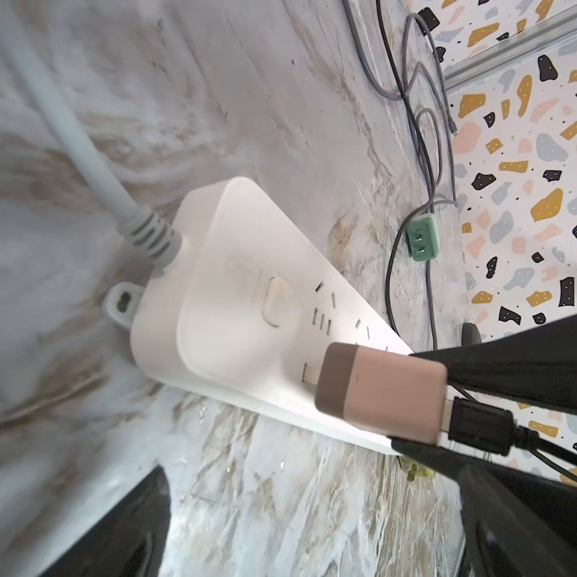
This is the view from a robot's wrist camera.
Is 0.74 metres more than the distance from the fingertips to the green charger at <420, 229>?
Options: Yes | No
Yes
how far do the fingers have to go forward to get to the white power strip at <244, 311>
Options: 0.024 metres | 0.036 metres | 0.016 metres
0.036 metres
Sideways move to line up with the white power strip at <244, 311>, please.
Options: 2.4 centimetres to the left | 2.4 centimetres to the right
2.4 centimetres to the left
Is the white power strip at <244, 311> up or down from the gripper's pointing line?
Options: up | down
up
